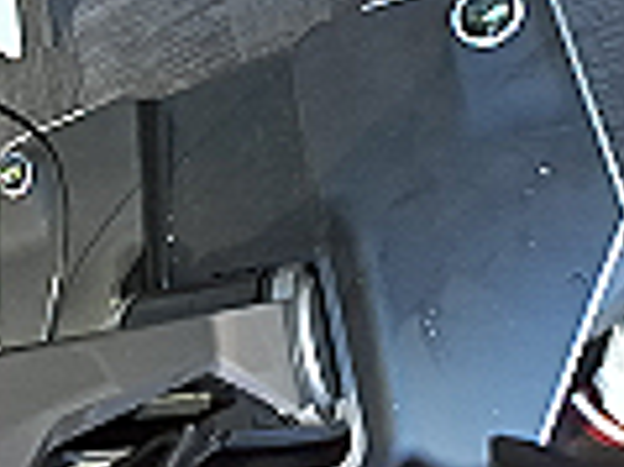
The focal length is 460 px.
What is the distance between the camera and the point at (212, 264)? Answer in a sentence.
It's 462 millimeters away.

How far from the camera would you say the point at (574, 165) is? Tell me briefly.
Estimated at 370 millimeters.

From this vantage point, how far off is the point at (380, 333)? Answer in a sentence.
I'd say 380 millimeters.

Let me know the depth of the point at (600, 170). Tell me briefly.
Maybe 365 millimeters.

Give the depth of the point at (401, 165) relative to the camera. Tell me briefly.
Around 406 millimeters.

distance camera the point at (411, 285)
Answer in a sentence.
The depth is 383 millimeters.

